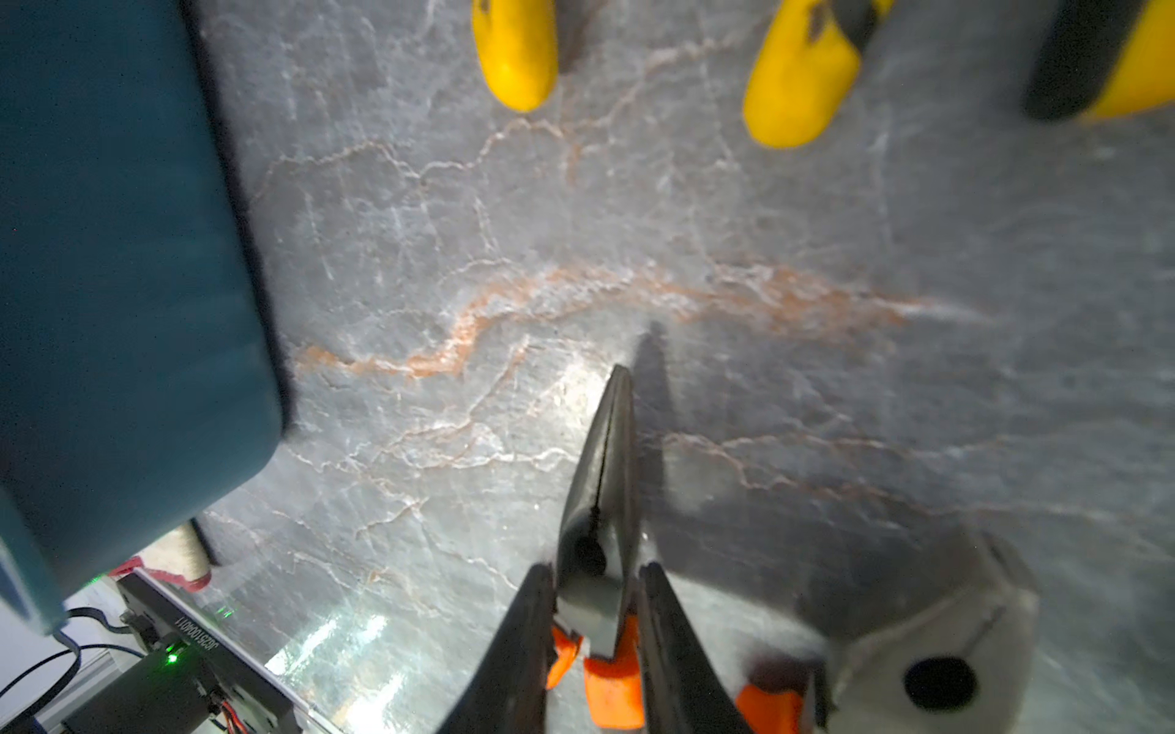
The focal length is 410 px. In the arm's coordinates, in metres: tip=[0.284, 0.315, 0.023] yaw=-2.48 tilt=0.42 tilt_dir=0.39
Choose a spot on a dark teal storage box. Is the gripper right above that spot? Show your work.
Dark teal storage box: pixel (141, 411)
Spot straight below the gripper: (592, 591)
Gap right in the picture ≈ -0.110 m
Gap up in the picture ≈ 0.033 m
Picture right, in the arm's axes = (cos(yaw), sin(yaw)) = (cos(-2.48), sin(-2.48)) = (-0.789, -0.614)
Picture up, in the arm's axes = (-sin(yaw), cos(yaw)) = (0.614, -0.789)
Move = gap right × picture right + gap up × picture up = -0.110 × (-0.789, -0.614) + 0.033 × (0.614, -0.789) = (0.107, 0.042) m
Target = tip + move = (0.284, 0.315) + (0.107, 0.042) = (0.391, 0.357) m
Length of the move = √(0.107² + 0.042²) = 0.115 m
Lined up (within 0.02 m)? 0.115 ≥ 0.02, so no
